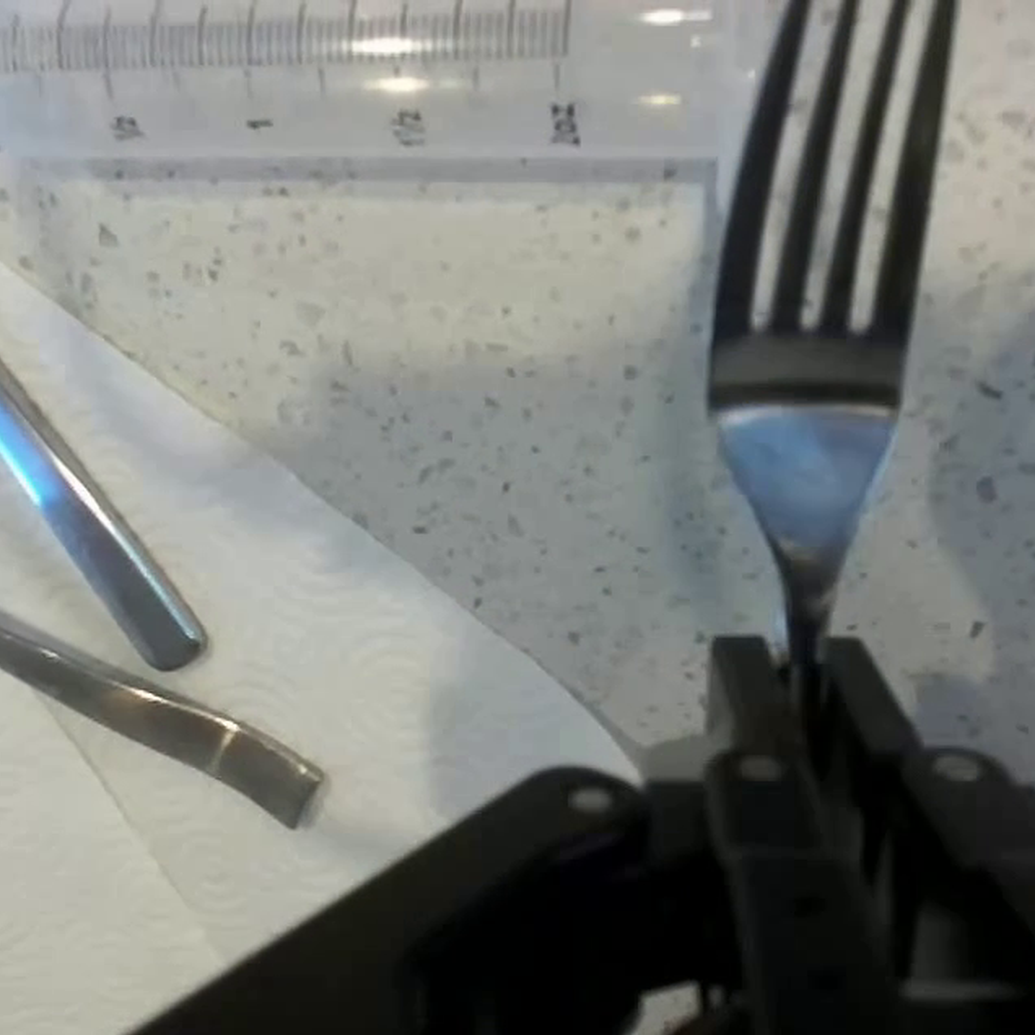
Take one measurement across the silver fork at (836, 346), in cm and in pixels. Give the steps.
Actual size ≈ 2.5 cm
Opposite edges: (713, 328), (905, 357)
Apparent size = sqrt((905 - 713)^2 + (357 - 328)^2) = 194 px
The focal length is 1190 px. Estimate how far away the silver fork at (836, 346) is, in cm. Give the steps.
Distance = focal length * actual size / apparent size = 1190 * 2.5 / 194 = 15.3 cm
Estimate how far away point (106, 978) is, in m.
0.297
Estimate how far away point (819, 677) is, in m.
0.163
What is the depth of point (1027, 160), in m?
0.200
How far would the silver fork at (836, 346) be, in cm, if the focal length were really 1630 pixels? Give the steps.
Distance = focal length * actual size / apparent size = 1630 * 2.5 / 194 = 21.0 cm
